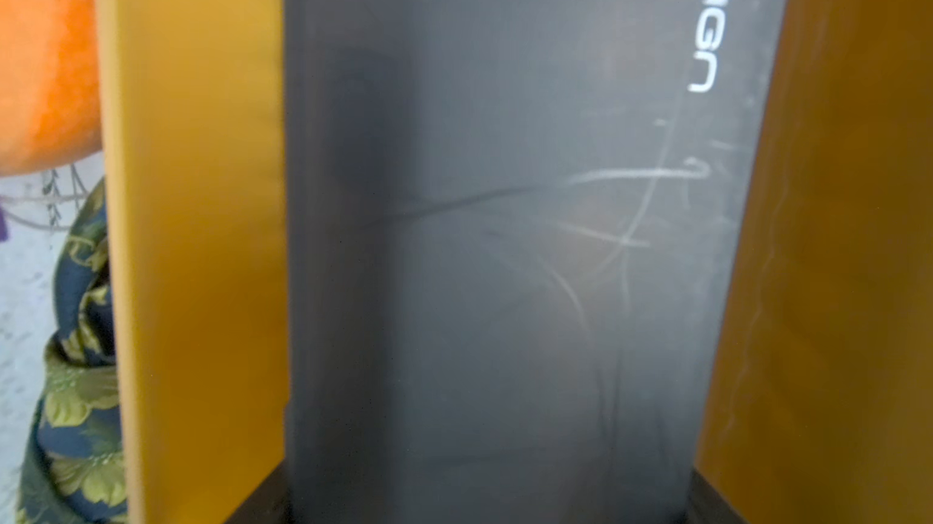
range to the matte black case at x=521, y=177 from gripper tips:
0.069 m.
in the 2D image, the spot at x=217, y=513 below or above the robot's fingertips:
Below.
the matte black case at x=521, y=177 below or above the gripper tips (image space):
Above.
